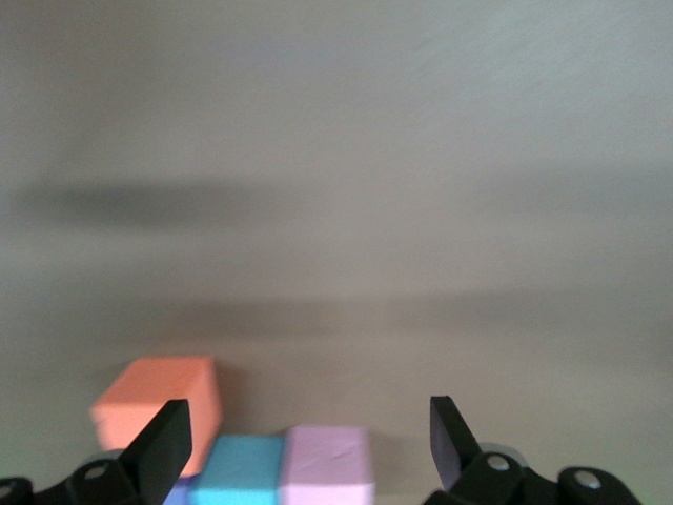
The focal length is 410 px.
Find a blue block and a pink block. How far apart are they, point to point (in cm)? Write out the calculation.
Blue block: pixel (242, 470), depth ≈ 31.2 cm
Pink block: pixel (328, 458), depth ≈ 30.9 cm
Offset across the image ≈ 6.8 cm
Depth offset = 31.2 − 30.9 = 0.3 cm
Straight-line distance = √(offset across the image² + depth offset²) = √(6.8² + 0.3²) = 6.8 cm
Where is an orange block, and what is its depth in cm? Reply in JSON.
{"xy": [153, 381], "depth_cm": 29.7}
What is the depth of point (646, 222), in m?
0.29
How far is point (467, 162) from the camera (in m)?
0.27
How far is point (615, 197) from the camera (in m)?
0.28
